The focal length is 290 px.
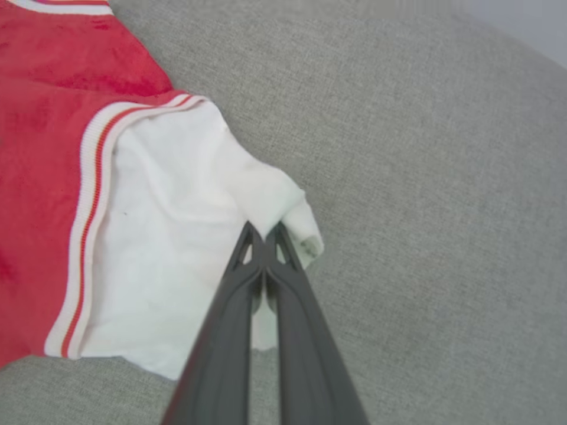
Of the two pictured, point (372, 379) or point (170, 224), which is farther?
point (372, 379)

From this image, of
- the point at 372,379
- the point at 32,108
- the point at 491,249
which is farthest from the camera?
the point at 491,249

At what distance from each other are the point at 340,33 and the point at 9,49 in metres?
0.197

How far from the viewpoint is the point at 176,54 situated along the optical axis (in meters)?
0.162

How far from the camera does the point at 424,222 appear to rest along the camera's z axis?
0.602 feet

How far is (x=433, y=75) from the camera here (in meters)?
0.202

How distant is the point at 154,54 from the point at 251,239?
13.8 cm

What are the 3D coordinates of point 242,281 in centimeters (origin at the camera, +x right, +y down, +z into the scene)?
(-1.1, 1.8, 7.5)

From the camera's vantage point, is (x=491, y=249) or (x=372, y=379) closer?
(x=372, y=379)

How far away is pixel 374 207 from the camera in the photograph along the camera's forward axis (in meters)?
0.177

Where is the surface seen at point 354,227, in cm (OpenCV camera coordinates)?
(4.1, 0.9, 17.3)

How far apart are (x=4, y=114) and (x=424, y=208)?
0.241m

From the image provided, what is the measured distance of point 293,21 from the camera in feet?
0.603

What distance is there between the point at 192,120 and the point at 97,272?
3.56 inches

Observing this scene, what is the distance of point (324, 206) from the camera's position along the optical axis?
0.558 feet

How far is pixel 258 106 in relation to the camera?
0.553 feet

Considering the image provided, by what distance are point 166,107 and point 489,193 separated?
207mm

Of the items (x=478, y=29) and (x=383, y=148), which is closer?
(x=383, y=148)

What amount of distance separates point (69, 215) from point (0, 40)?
11.0 cm

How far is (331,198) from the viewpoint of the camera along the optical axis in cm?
17.1

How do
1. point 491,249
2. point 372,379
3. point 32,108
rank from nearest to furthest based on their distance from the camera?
point 32,108 < point 372,379 < point 491,249

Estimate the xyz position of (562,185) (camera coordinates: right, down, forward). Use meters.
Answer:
(0.201, -0.019, 0.214)

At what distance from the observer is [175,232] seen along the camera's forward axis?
137 mm
